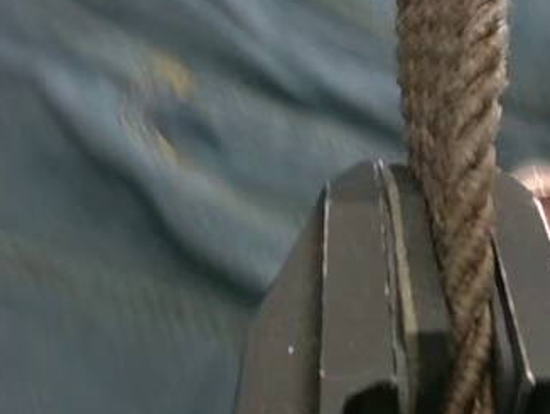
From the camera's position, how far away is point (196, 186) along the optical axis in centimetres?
20.4

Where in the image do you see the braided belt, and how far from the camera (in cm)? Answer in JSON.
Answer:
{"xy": [449, 97], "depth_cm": 6.7}

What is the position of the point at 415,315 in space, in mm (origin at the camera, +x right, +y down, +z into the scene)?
(13, 10, 60)

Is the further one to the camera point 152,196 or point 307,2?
point 307,2

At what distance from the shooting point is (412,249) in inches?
2.61

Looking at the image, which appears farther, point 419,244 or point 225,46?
point 225,46

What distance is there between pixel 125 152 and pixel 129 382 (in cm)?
6.8

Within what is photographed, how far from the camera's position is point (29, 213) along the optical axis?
7.95 inches

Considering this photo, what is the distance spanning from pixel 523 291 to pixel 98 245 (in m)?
0.155

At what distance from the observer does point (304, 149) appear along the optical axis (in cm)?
21.7

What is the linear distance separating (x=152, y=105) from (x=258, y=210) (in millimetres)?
52

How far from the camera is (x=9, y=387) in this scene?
0.584 feet

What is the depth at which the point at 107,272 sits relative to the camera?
194 mm

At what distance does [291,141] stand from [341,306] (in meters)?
0.161

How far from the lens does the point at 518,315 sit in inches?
2.29

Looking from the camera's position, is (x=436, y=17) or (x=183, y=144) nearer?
(x=436, y=17)

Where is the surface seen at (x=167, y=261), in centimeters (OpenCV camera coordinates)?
(-3.0, 1.5, 19.5)

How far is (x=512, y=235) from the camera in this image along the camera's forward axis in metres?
0.066
